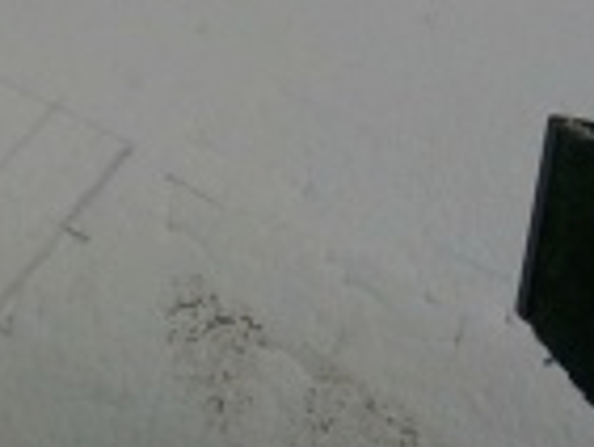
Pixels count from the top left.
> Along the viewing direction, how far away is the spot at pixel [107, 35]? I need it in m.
It's 0.202m away.
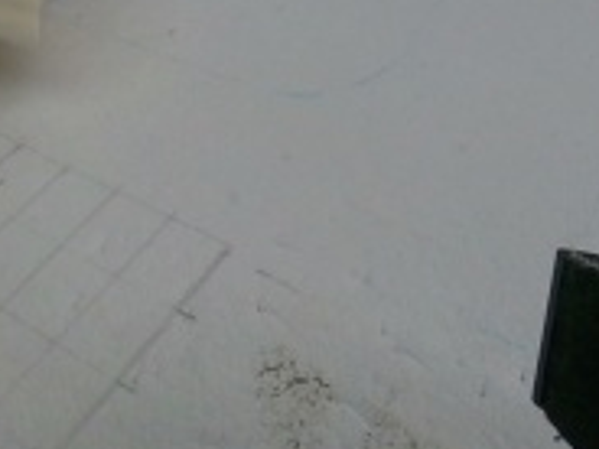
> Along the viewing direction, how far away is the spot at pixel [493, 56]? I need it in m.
It's 0.243m away.
